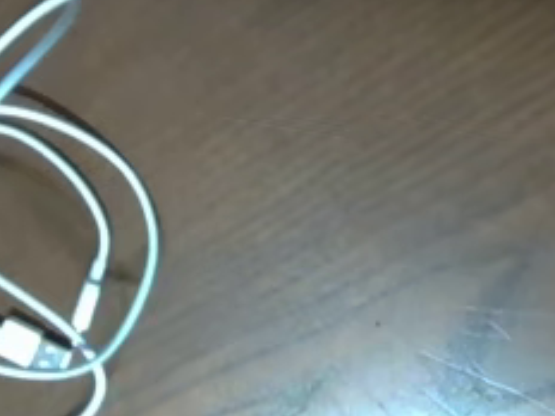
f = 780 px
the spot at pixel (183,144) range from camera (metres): 0.276
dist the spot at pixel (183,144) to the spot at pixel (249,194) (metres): 0.029
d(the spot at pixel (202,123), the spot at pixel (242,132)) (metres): 0.015
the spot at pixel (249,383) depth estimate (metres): 0.279
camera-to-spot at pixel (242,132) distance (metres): 0.272
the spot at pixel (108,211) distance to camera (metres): 0.282
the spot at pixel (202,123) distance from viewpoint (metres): 0.274
